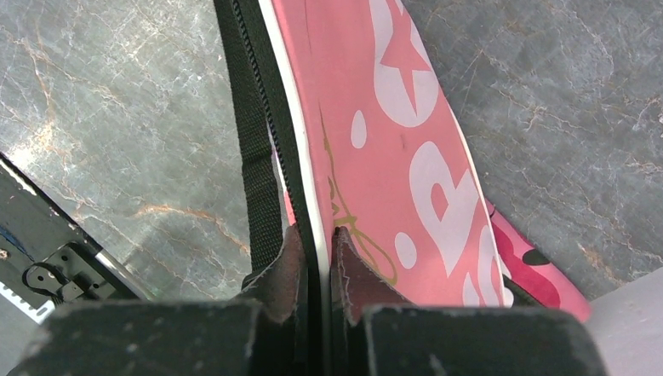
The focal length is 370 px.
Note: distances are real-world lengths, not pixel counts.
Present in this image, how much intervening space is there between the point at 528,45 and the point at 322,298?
28.9 centimetres

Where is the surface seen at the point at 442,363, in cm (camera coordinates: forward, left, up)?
(3.1, -0.9, -1.5)

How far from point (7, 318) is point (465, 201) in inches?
19.37

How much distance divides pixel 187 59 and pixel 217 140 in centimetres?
6.9

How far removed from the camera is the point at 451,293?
0.22 m

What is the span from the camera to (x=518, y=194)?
329 millimetres

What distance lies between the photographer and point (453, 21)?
28.0 centimetres

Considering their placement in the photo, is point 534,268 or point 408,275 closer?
point 408,275

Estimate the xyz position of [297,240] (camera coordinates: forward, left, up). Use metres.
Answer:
(0.119, 0.011, -0.017)

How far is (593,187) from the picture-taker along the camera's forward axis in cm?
32.4

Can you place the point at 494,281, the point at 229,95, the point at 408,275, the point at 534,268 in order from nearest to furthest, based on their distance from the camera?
the point at 408,275, the point at 494,281, the point at 229,95, the point at 534,268

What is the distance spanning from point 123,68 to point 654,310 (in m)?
0.55

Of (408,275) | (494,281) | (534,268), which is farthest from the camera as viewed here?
(534,268)

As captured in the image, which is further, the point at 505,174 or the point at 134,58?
the point at 505,174

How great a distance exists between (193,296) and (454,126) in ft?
0.99

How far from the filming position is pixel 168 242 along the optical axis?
35.8 centimetres

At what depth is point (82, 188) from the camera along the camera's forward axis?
0.34m

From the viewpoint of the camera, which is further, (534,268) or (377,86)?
(534,268)

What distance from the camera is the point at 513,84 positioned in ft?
0.97

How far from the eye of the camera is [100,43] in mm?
293

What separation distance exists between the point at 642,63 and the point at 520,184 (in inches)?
4.92

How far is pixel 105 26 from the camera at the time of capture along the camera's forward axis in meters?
0.29

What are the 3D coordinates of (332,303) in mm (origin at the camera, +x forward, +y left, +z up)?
(75, 0, -23)
